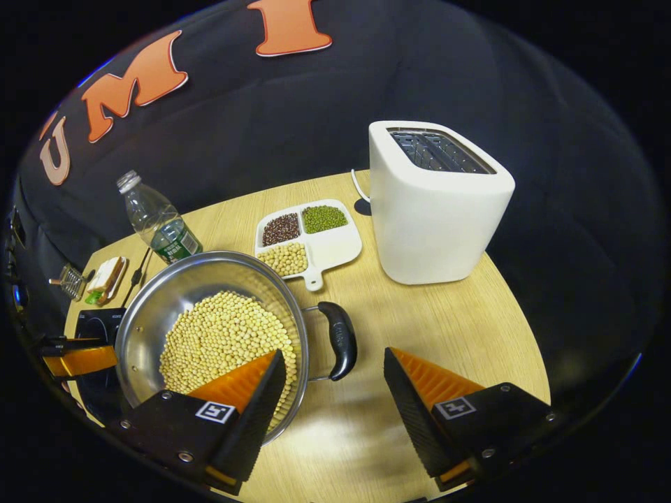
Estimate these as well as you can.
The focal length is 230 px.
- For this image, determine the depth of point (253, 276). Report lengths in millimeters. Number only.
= 247
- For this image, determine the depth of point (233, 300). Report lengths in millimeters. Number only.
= 266
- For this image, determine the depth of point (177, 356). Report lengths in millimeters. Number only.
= 214
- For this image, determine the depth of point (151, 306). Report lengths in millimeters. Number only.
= 232
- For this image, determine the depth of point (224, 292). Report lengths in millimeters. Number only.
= 276
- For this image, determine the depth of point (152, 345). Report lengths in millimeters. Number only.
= 214
